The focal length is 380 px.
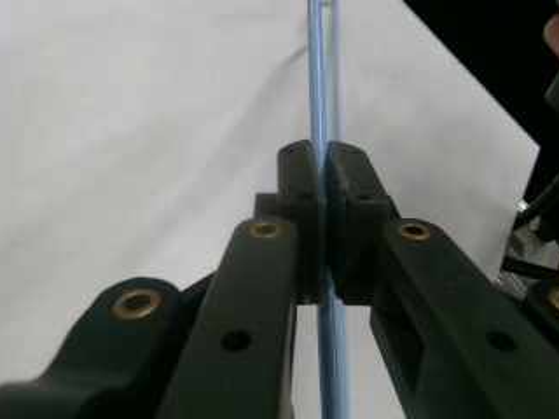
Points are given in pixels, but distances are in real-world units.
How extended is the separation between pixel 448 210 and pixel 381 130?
0.079 metres

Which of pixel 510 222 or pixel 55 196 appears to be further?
pixel 510 222

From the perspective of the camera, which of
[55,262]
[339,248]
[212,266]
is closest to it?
[339,248]

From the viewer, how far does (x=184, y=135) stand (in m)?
0.206

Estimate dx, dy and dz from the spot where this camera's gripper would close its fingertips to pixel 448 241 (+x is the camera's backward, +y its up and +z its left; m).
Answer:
(0.032, -0.011, -0.025)

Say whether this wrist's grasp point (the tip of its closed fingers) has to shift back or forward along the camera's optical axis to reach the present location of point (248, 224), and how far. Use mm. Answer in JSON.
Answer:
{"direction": "back", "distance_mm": 24}

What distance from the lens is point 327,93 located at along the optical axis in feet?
0.885

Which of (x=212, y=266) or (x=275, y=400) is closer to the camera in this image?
(x=275, y=400)

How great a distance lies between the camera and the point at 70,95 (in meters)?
0.187

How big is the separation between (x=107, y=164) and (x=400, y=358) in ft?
0.517

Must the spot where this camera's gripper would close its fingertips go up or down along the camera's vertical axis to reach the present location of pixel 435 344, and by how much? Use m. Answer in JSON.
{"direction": "down", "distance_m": 0.026}

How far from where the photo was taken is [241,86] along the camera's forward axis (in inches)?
9.36

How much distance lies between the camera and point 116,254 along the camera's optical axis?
0.168 metres

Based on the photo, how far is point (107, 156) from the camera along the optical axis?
183mm

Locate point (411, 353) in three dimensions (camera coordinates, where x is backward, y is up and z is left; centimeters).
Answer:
(-7.4, -2.9, -2.6)

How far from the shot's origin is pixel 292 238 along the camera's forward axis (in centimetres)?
7.8

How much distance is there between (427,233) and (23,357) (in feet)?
0.479

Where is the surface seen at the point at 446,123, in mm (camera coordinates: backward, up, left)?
(-324, 76, -146)

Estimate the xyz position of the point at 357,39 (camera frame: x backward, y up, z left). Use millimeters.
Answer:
(-313, 142, -65)

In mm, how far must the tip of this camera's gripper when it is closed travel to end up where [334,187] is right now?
9

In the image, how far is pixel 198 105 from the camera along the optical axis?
21.7 cm

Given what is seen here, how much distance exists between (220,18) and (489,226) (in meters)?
0.254

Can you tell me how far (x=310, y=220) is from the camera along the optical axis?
90 mm

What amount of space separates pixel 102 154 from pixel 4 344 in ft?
0.285

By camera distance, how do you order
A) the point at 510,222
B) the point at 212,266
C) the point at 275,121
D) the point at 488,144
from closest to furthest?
the point at 212,266, the point at 275,121, the point at 510,222, the point at 488,144

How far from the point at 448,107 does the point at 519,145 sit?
3.85 inches

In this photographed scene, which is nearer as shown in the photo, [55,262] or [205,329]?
[205,329]
